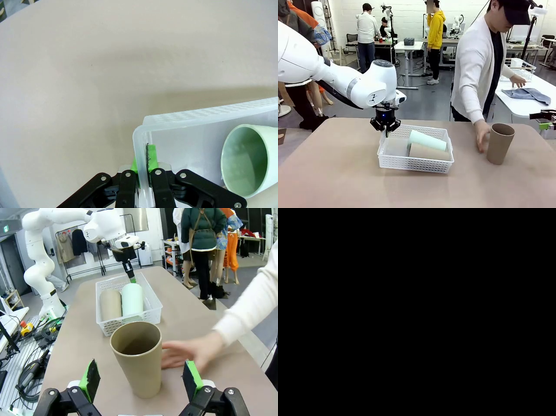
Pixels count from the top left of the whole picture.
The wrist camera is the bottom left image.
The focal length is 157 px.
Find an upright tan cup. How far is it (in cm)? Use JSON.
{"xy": [137, 358], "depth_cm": 22.5}
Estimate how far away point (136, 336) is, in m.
0.296
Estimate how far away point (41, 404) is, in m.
0.071
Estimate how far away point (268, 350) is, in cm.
122.9
